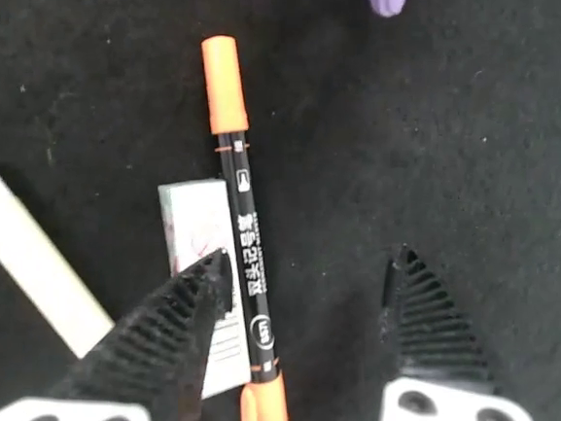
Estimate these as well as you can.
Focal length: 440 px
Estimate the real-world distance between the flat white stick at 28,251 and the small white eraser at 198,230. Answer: The segment joining the flat white stick at 28,251 and the small white eraser at 198,230 has a length of 0.045 m.
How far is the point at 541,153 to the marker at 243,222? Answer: The 3D distance between the point at 541,153 and the marker at 243,222 comes to 0.105 m.
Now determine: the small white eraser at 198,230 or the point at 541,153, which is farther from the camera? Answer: Seen from the camera, of the small white eraser at 198,230 and the point at 541,153 the further one is the point at 541,153.
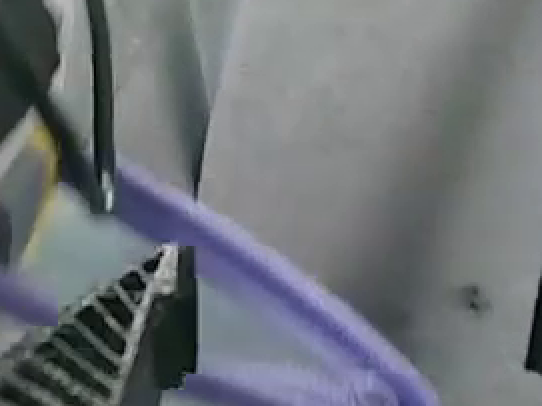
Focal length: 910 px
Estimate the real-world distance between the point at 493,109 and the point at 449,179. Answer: The segment joining the point at 493,109 and the point at 449,179 has a length of 0.054 m.
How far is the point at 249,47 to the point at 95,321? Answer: The 3D distance between the point at 249,47 and the point at 95,321 comes to 0.496 m.
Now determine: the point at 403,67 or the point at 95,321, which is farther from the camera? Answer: Seen from the camera, of the point at 403,67 and the point at 95,321 the further one is the point at 403,67.
